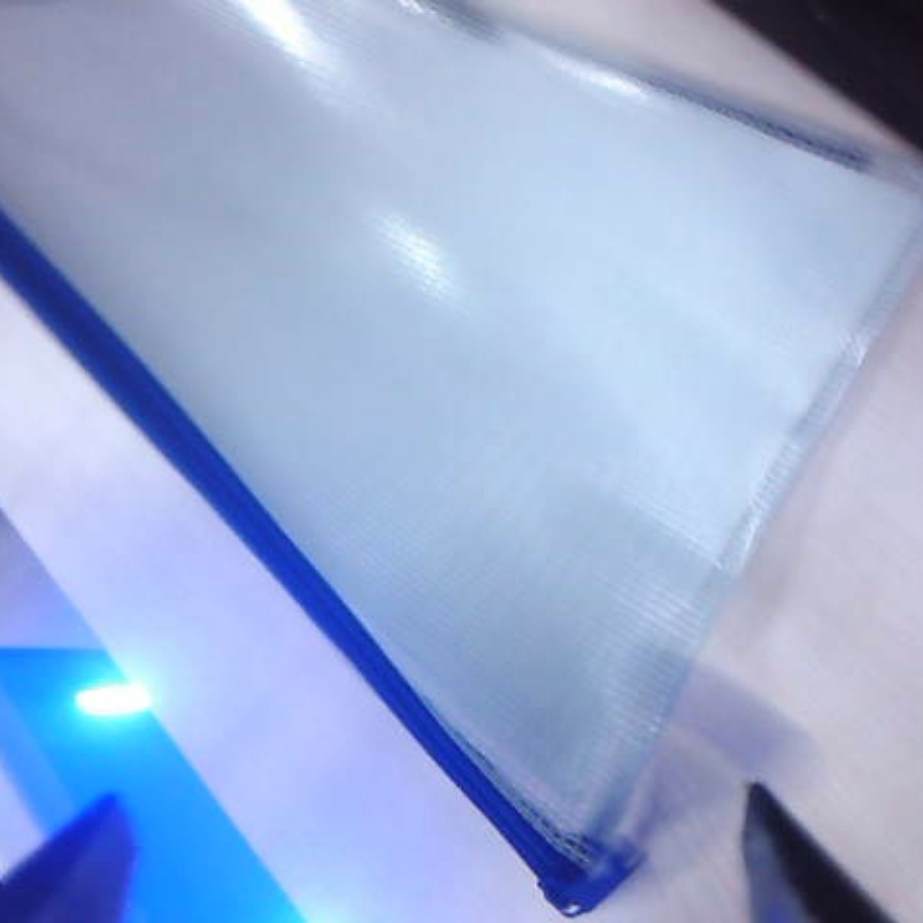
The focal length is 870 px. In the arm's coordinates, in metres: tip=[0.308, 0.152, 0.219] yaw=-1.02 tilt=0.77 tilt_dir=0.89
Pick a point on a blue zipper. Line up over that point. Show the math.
Blue zipper: pixel (573, 885)
Going straight down, the gripper lands at: (686, 676)
Error right in the image ~ -0.036 m
Error up in the image ~ -0.065 m
Image right, in the arm's axes = (cos(yaw), sin(yaw)) = (cos(-1.02), sin(-1.02)) = (0.523, -0.852)
Image up, in the arm's axes = (-sin(yaw), cos(yaw)) = (0.852, 0.523)
Move = error right * image right + error up * image up = -0.036 * (0.523, -0.852) + (-0.065) * (0.852, 0.523) = (-0.074, -0.003) m
Goal = tip + move = (0.308, 0.152) + (-0.074, -0.003) = (0.234, 0.149) m
Distance to move = sqrt((-0.074)**2 + (-0.003)**2) = 0.074 m
Lined up already (within 0.02 m)? 0.074 >= 0.02, so no
